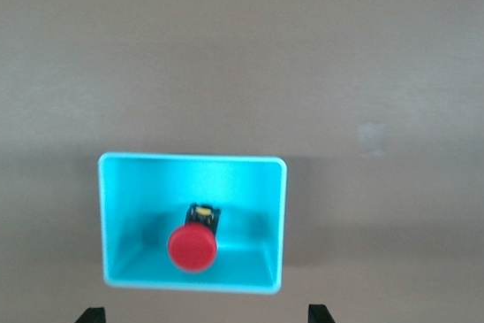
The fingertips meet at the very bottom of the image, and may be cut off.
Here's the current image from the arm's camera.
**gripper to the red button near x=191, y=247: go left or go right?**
Left

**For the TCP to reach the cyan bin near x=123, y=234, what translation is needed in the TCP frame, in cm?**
Left by 8.4 centimetres / up by 0.6 centimetres / forward by 13.7 centimetres

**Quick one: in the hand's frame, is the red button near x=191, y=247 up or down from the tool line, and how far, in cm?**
Up by 0.7 centimetres

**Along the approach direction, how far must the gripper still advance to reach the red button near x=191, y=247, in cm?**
About 9.4 centimetres

